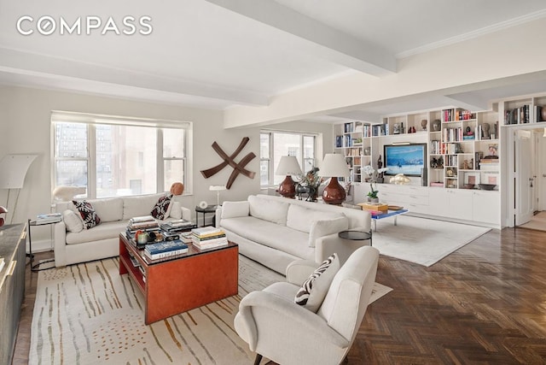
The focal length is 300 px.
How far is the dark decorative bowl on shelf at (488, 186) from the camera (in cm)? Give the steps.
Edges: (478, 185), (496, 186)
Actual size: about 36.7 cm
Apparent size = sqrt((496 - 478)^2 + (186 - 185)^2) = 18 px
Distance from the camera = focal length * actual size / apparent size = 300 * 36.7 / 18 = 611.7 cm
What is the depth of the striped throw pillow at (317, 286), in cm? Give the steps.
Edges: (333, 253), (305, 307)
Actual size: about 36.8 cm
Apparent size = sqrt((333 - 305)^2 + (307 - 253)^2) = 61 px
Distance from the camera = focal length * actual size / apparent size = 300 * 36.8 / 61 = 181.0 cm
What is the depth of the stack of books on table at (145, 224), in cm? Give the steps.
Edges: (126, 226), (159, 222)
Actual size: about 39.8 cm
Apparent size = sqrt((159 - 126)^2 + (226 - 222)^2) = 33 px
Distance from the camera = focal length * actual size / apparent size = 300 * 39.8 / 33 = 361.8 cm
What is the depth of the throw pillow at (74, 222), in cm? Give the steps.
Edges: (73, 210), (73, 233)
Actual size: about 29.3 cm
Apparent size = 233 - 210 = 23 px
Distance from the camera = focal length * actual size / apparent size = 300 * 29.3 / 23 = 382.2 cm
